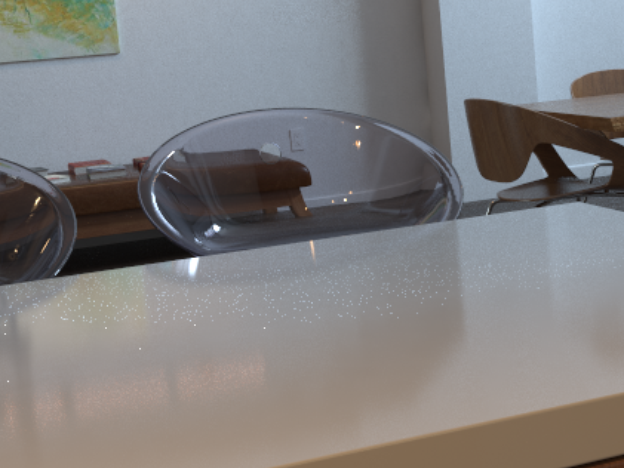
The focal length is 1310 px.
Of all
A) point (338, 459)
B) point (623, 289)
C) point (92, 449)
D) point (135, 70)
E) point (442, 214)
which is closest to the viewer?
point (338, 459)

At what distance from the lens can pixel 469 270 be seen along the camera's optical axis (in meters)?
1.57

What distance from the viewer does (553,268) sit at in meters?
1.53

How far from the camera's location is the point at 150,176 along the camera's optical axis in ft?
7.18

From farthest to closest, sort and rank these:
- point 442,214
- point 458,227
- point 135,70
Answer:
point 135,70 → point 442,214 → point 458,227

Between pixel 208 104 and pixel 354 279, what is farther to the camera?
pixel 208 104

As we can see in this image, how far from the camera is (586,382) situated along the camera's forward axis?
1.07 m

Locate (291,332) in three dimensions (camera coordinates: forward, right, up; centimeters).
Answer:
(135, -2, -10)

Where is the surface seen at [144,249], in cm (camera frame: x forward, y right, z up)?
(732, -89, -8)

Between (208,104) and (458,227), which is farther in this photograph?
(208,104)

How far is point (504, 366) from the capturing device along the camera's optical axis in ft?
3.75

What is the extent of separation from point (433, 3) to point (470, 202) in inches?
47.8

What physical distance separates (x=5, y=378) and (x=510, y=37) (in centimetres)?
683

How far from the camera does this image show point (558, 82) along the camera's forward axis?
27.2 ft

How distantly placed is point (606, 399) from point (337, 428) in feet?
0.70

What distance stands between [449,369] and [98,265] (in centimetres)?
592

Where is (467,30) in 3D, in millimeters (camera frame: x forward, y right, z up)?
(7743, 922, 1213)

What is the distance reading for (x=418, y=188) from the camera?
2.28 meters

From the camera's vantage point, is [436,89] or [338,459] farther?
[436,89]

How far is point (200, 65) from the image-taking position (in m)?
7.64

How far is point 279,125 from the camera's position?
94.0 inches

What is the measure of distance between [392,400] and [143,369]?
0.29 metres

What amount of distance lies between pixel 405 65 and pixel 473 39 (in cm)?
47
